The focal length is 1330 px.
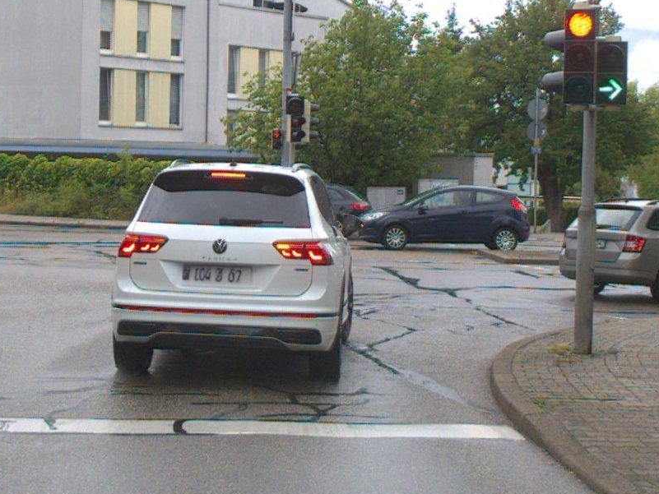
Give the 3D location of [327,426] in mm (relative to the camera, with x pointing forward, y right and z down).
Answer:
(8546, -19, 1086)

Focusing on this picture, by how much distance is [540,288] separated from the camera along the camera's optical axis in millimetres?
21437

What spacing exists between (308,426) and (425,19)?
33467 millimetres

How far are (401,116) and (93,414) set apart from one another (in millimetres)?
30149

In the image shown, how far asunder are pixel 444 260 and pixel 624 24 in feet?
133

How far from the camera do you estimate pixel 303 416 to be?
29.5ft

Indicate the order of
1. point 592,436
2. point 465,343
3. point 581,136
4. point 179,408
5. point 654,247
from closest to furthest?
point 592,436
point 179,408
point 465,343
point 654,247
point 581,136

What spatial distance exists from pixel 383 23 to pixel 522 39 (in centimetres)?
2236

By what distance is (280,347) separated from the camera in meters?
9.62

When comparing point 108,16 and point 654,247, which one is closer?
point 654,247

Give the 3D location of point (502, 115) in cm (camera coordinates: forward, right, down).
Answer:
(6449, 827, -604)

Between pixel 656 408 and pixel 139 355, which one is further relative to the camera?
pixel 139 355

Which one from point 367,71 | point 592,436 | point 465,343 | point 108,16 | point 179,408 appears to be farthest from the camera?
point 108,16

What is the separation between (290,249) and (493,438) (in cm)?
208

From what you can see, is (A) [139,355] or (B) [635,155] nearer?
(A) [139,355]

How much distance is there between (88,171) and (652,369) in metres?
35.3

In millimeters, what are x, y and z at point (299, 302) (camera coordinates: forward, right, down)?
(9554, -220, 382)

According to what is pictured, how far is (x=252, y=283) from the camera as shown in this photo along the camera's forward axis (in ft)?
31.6

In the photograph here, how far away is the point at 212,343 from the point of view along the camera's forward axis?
9564 mm

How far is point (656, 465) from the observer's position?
7.38m

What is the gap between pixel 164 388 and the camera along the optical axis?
9.77 metres

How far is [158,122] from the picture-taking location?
5582 centimetres

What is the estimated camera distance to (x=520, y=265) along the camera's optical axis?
26.0m
